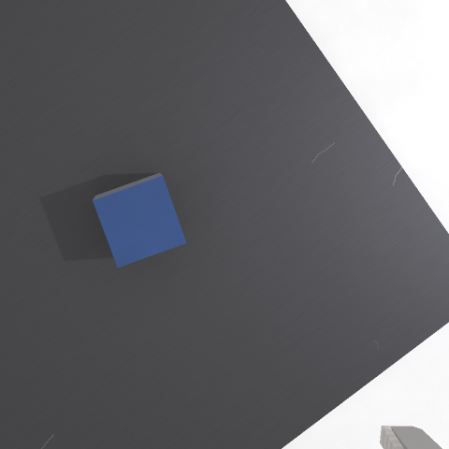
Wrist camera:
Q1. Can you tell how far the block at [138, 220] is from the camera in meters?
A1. 0.267

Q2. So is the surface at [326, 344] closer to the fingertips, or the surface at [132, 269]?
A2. surface at [132, 269]

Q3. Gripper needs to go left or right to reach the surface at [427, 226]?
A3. right

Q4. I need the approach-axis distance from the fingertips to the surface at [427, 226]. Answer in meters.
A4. 0.189

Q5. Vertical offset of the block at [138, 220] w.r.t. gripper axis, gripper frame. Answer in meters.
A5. up: 0.008

